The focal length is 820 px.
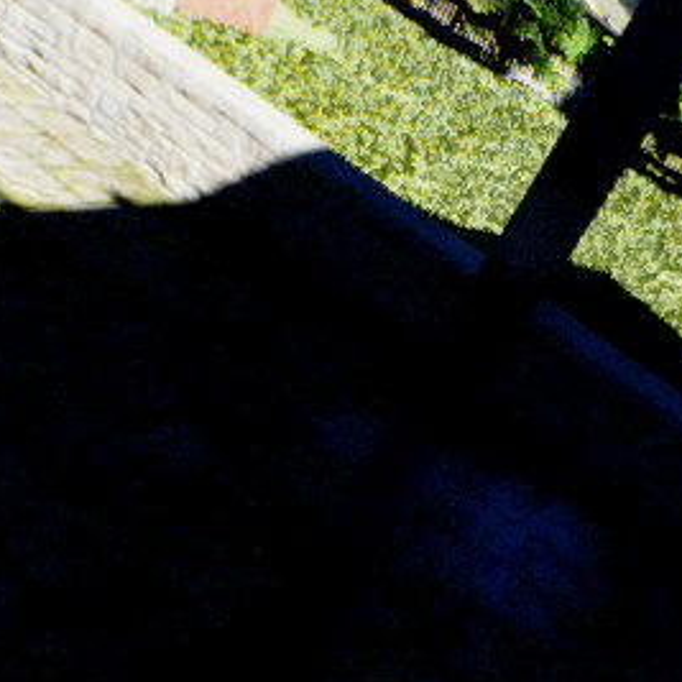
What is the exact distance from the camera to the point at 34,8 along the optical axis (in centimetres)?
614

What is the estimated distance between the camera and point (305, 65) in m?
11.9

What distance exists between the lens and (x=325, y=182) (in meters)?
5.31

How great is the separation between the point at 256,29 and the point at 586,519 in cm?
969

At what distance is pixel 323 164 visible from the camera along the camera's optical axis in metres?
5.29

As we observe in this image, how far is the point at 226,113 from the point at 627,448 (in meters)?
3.32

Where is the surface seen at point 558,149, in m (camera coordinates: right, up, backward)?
(0.55, 0.47, -1.97)

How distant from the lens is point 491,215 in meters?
9.64

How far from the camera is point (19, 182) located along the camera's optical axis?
199 inches

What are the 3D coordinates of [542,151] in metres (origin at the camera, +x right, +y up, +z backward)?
(4.25, 3.90, -16.52)

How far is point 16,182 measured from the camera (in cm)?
504

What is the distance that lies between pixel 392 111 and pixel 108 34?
6851 millimetres

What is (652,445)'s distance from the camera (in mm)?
4576

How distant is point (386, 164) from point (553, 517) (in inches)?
222

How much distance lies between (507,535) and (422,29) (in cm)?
2415

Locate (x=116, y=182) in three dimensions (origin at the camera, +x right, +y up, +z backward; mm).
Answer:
(-1340, 991, -5637)

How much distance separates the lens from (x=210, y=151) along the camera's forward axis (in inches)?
224
